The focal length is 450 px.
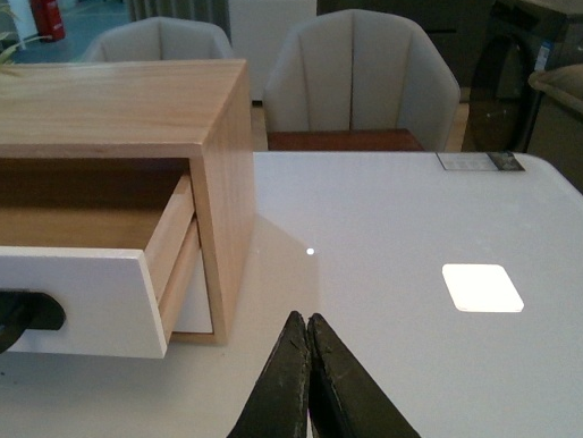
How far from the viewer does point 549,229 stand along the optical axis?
0.66 meters

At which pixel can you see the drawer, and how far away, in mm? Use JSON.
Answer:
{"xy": [31, 295], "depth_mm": 246}

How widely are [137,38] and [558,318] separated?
1116 millimetres

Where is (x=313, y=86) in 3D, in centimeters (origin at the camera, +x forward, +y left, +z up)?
(113.9, -5.4, 33.1)

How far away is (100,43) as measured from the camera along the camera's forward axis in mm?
1117

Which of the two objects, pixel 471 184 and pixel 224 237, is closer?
pixel 224 237

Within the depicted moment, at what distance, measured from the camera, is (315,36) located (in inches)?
43.46

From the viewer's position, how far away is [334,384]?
0.08 metres

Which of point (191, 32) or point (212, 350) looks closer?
point (212, 350)

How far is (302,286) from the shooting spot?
1.783 feet

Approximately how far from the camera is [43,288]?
0.808ft

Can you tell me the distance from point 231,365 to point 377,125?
907 mm

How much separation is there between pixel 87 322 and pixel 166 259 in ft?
0.20

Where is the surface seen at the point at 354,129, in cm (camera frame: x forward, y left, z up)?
(120.1, -16.4, 23.4)

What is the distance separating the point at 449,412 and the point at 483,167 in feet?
1.80

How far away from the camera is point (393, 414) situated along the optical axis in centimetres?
7.0

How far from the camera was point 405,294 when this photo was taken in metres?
0.53

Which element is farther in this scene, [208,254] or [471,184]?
[471,184]
